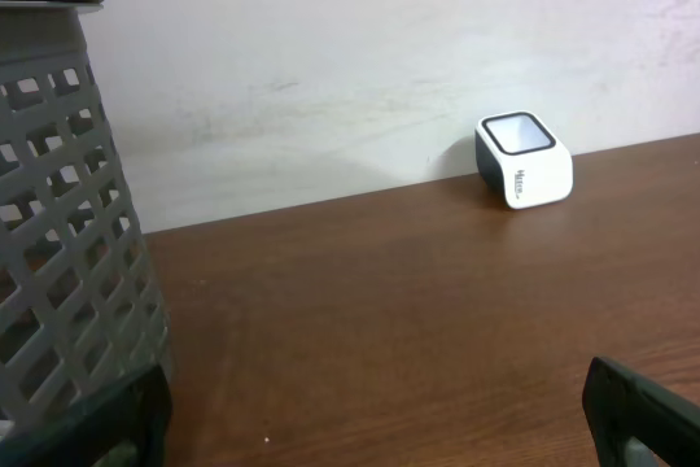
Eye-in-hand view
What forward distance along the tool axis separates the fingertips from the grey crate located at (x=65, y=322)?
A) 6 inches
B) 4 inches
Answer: B) 4 inches
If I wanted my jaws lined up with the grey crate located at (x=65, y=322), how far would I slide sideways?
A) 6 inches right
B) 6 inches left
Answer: B) 6 inches left
